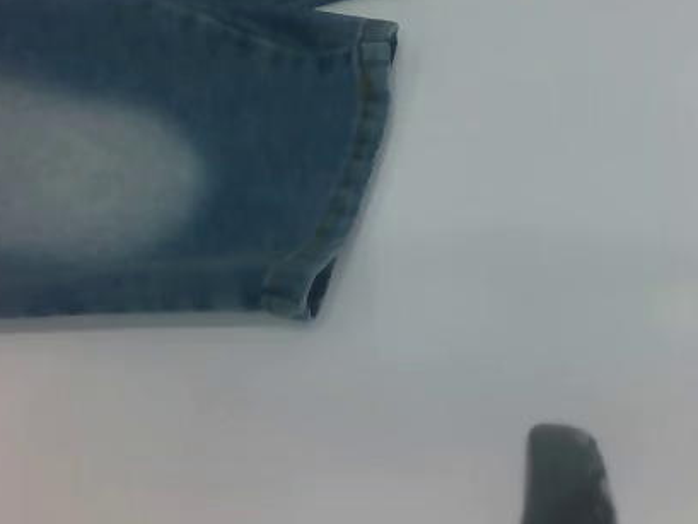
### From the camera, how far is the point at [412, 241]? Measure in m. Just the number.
0.472

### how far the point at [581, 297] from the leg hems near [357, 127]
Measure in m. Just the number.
0.141

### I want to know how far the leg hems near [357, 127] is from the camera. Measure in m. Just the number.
0.508

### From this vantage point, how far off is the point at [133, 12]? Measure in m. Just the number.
0.549

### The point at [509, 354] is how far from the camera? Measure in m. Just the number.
0.437

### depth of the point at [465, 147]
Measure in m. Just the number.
0.498

